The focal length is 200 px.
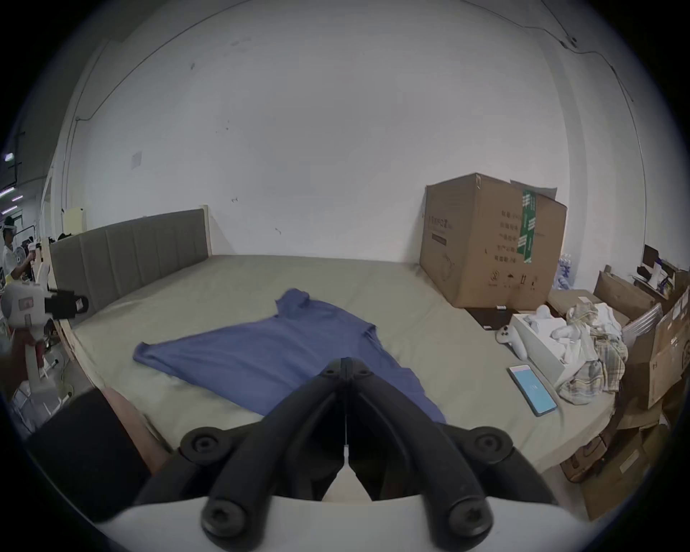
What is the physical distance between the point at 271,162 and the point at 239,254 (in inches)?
26.70

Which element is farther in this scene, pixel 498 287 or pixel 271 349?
pixel 498 287

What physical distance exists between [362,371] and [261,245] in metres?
1.376

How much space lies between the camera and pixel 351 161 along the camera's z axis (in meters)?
1.100

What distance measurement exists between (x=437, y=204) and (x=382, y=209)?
0.355 m

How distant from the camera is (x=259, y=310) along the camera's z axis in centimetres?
62.5

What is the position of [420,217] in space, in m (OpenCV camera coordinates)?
(0.468, -0.362, 1.178)

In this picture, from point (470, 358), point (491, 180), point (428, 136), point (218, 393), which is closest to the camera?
point (218, 393)

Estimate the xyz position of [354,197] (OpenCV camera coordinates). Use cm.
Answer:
(6.1, -47.4, 117.4)

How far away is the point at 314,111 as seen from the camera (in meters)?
0.998

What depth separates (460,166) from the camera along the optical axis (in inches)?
40.70

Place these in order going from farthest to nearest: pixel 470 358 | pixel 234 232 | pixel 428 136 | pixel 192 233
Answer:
pixel 234 232 > pixel 192 233 > pixel 428 136 > pixel 470 358

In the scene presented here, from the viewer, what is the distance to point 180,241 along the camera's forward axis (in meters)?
0.997

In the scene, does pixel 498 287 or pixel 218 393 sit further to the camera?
pixel 498 287

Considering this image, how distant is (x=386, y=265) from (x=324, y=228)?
447mm

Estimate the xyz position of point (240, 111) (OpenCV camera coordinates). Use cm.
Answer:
(-73.0, -115.5, 99.8)

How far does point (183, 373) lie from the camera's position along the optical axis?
31.9 cm

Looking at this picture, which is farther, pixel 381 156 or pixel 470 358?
pixel 381 156

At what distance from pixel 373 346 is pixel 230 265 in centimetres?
99.5

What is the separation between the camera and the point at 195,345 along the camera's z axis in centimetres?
42.0

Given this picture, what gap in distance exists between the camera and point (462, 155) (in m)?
1.005

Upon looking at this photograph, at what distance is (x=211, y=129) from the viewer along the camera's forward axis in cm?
103.7

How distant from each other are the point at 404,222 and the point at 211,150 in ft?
4.823
